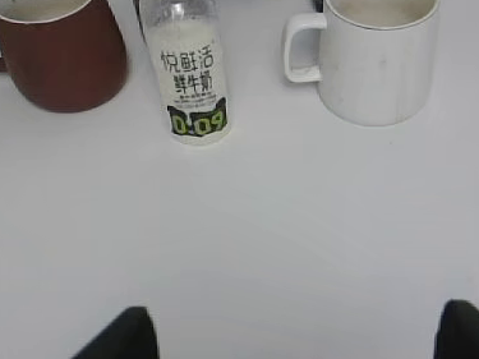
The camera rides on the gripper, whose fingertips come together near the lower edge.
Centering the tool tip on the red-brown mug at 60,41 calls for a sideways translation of 15.9 centimetres to the left.
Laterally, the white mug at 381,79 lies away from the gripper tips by 6.5 centimetres to the right.
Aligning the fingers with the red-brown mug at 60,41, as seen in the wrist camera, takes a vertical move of 0.7 centimetres up.
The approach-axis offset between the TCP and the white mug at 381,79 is 34.8 centimetres.
